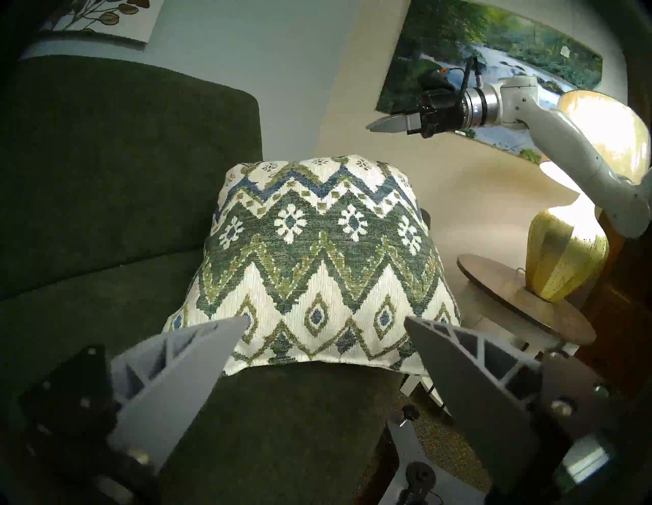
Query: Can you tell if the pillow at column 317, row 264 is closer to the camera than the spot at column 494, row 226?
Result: yes
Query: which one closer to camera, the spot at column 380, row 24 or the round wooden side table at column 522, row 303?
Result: the round wooden side table at column 522, row 303
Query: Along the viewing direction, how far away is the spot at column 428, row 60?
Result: approx. 125.5cm
